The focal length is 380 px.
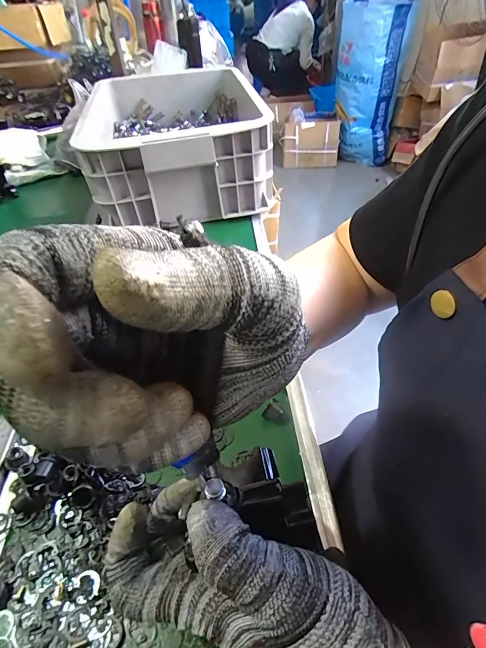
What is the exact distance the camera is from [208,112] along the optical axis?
77.0 centimetres

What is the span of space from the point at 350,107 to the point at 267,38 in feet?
1.820

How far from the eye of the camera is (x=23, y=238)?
0.099 meters

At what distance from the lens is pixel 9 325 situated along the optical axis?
8.4cm

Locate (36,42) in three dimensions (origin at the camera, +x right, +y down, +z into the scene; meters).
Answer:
(-0.398, -0.544, 0.728)

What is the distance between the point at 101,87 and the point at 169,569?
2.318ft

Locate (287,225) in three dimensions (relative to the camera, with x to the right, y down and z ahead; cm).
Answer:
(24.3, -53.9, 205.2)

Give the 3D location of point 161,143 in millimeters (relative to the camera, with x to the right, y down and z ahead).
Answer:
(-107, -236, 491)

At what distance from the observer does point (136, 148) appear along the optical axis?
0.489 meters

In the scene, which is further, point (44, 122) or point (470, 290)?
point (44, 122)

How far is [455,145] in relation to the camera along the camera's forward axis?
19.5 centimetres

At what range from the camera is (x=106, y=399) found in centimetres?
10.3

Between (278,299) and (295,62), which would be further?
(295,62)

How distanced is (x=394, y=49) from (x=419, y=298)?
161.7 cm

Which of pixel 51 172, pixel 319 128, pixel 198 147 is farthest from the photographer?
pixel 319 128

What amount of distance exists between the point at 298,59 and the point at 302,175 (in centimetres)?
68.9

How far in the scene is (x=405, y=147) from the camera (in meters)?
1.753

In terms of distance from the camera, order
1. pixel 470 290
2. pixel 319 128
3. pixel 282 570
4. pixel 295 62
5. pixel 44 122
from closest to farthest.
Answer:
pixel 282 570, pixel 470 290, pixel 44 122, pixel 319 128, pixel 295 62

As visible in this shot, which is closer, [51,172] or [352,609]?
[352,609]

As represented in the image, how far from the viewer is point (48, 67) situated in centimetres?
84.7

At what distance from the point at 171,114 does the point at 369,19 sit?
1.050 m

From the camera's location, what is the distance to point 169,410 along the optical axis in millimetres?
125

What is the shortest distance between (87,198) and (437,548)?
809mm
